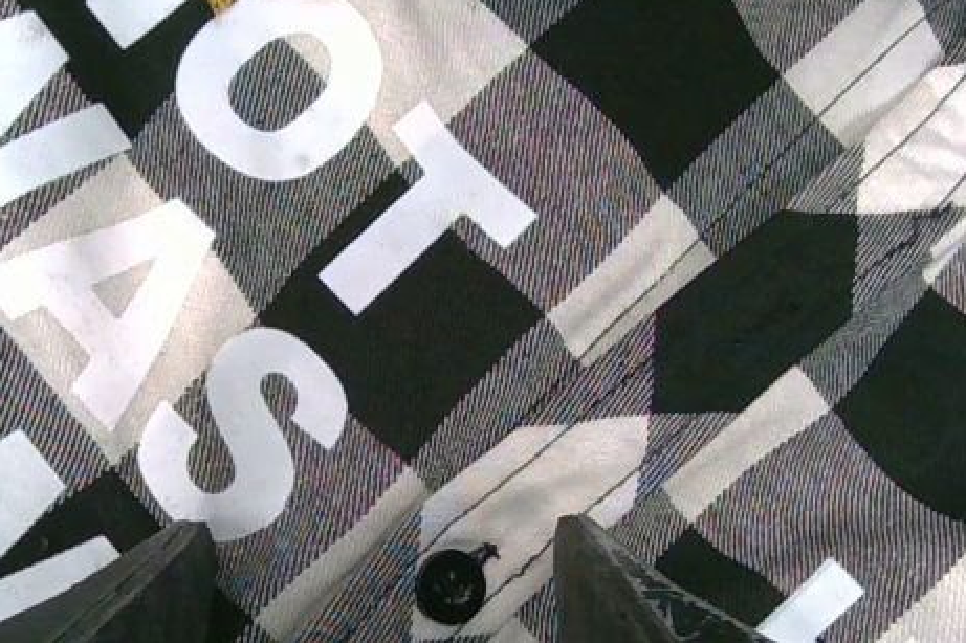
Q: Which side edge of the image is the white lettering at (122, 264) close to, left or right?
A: Left.
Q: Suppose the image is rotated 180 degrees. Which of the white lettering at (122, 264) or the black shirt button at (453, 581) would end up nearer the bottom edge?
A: The white lettering.
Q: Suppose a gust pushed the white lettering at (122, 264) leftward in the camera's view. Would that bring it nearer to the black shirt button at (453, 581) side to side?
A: No.
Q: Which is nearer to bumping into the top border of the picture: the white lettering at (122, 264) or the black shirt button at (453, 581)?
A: The white lettering.
